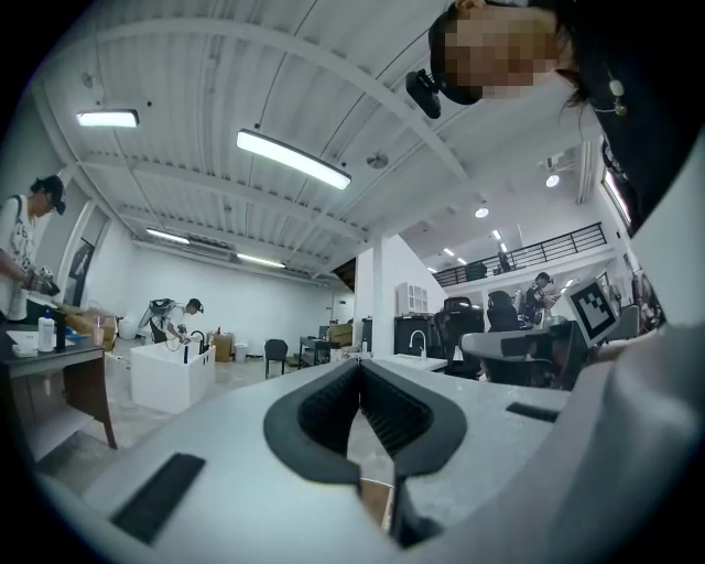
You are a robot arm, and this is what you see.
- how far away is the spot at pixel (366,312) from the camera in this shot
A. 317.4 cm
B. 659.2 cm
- A.
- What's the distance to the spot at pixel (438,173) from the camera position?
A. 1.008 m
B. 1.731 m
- B.
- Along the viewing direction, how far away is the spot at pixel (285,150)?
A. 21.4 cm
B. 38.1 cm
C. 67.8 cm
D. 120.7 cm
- D.
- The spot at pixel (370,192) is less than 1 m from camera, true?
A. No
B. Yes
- A.
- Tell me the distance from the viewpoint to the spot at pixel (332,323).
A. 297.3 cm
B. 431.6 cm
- B.
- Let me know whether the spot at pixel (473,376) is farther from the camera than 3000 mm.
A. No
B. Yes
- A.
